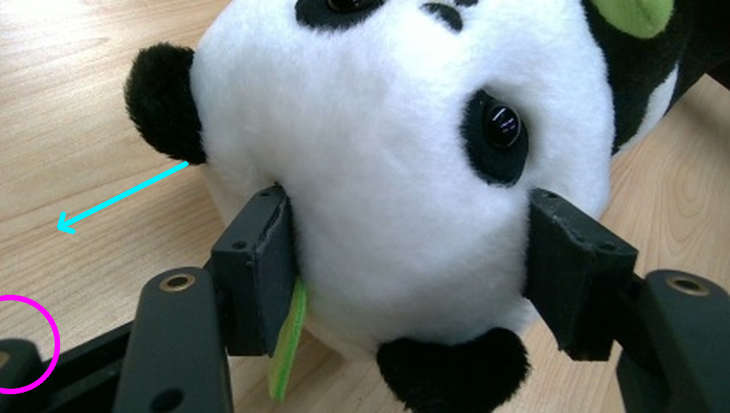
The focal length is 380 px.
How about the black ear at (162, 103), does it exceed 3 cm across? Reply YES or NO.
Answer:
NO
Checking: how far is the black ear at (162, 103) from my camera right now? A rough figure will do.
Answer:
From the viewpoint of this photo, the black ear at (162, 103) is 9 cm away.
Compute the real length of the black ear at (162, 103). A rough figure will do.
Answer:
The span of the black ear at (162, 103) along its longest direction is 3 cm.
